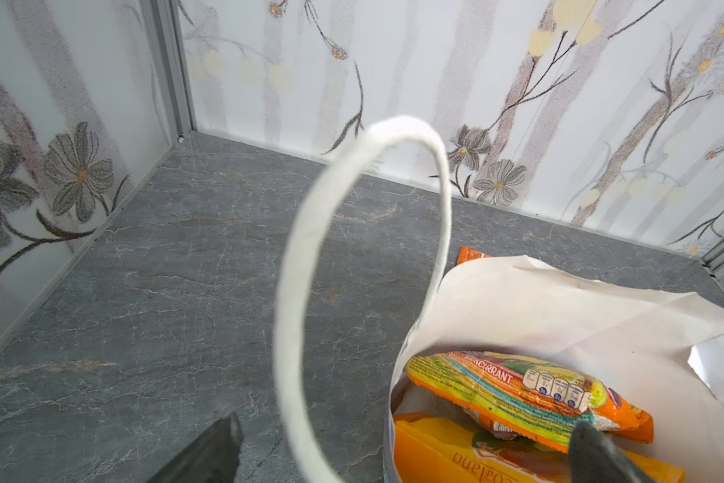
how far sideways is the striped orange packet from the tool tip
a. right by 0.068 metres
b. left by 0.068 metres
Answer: a. right by 0.068 metres
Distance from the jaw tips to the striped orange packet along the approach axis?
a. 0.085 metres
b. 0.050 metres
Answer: a. 0.085 metres
